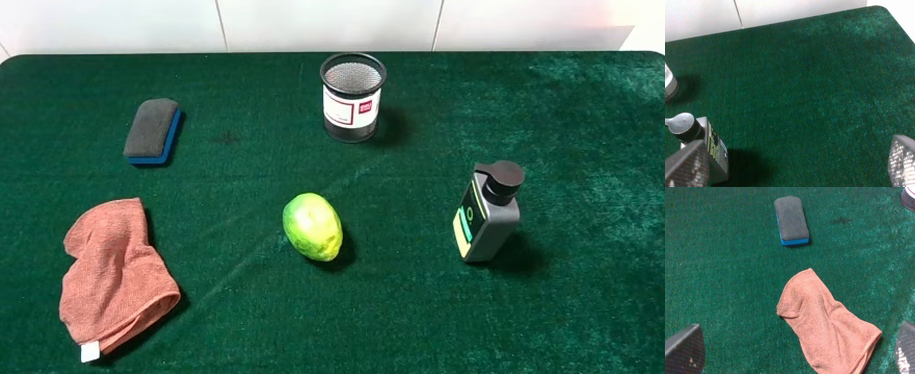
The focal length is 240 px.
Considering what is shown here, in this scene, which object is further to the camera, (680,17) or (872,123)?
(680,17)

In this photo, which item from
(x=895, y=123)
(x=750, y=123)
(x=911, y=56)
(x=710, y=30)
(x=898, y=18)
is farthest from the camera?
(x=710, y=30)

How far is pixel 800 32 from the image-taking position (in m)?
0.618

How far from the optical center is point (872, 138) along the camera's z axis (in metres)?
0.403

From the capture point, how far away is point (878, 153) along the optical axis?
38.5 centimetres

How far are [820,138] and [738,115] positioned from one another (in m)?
0.168

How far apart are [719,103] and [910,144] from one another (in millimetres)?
434

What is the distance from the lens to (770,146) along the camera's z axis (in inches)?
16.32

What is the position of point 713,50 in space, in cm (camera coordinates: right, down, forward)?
(-19.6, -11.0, 60.8)

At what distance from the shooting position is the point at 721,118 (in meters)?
0.466

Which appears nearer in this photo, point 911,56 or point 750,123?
point 750,123

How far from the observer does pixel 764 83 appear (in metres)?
0.515

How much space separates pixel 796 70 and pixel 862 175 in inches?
10.23

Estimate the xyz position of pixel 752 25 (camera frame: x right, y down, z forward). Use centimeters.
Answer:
(-11.1, -19.9, 69.2)

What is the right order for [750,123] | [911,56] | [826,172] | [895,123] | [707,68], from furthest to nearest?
1. [707,68]
2. [911,56]
3. [750,123]
4. [895,123]
5. [826,172]

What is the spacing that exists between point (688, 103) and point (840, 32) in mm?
396

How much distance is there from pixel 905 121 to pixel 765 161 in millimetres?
252

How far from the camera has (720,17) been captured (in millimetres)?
660

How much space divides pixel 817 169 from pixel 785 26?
40.8 cm

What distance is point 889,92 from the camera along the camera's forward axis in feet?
1.516

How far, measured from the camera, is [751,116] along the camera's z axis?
0.462 metres

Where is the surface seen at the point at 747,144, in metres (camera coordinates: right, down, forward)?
(-0.076, 0.091, 0.422)

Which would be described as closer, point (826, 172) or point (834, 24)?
point (826, 172)
